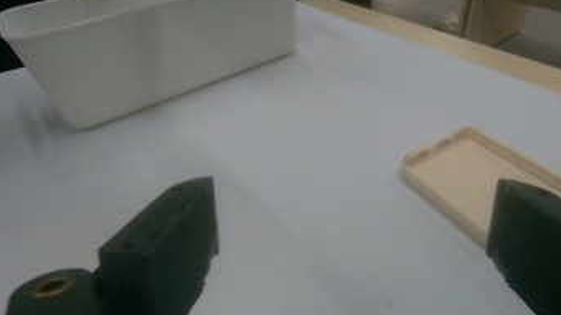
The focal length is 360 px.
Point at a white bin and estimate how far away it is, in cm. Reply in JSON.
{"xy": [160, 45], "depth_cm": 33.8}
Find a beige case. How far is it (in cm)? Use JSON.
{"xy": [466, 177], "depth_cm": 26.6}
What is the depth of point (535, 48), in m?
1.911
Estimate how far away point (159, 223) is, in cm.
7.1
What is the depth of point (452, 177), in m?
0.267
